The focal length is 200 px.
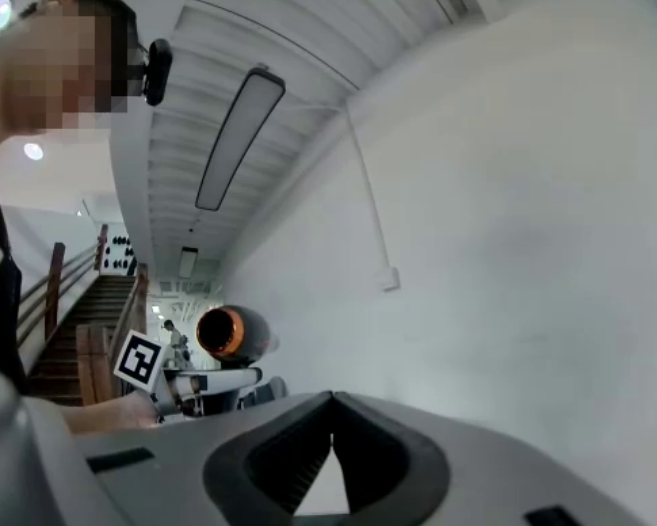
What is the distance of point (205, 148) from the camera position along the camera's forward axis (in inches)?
56.11

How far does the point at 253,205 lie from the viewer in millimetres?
2210

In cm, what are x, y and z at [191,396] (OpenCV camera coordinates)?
(-16.9, 15.7, 19.1)

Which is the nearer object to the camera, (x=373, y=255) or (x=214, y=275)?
(x=373, y=255)

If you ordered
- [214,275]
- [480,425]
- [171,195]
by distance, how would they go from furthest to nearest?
1. [214,275]
2. [171,195]
3. [480,425]

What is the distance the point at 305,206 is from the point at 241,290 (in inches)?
57.17

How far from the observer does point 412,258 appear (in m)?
0.79

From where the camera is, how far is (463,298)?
24.24 inches

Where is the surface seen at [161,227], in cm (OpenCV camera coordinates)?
(-208.4, -49.9, 218.8)

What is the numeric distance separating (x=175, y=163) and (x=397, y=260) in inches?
75.14

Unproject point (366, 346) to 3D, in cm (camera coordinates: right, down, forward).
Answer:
(17.9, 39.2, 90.3)

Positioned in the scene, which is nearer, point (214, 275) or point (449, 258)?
point (449, 258)

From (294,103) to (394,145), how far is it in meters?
0.82

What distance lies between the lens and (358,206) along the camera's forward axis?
105.0 cm

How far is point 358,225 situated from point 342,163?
44.4cm

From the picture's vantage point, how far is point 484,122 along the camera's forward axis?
59.2 cm

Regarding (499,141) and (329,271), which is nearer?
(499,141)

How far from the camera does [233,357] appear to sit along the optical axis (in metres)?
0.21

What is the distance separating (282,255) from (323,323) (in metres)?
0.70

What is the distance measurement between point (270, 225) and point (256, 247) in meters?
0.34

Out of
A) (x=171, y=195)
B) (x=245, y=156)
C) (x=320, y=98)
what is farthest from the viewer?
(x=171, y=195)

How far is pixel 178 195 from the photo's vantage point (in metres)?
1.82

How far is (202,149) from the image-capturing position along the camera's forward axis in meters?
1.43
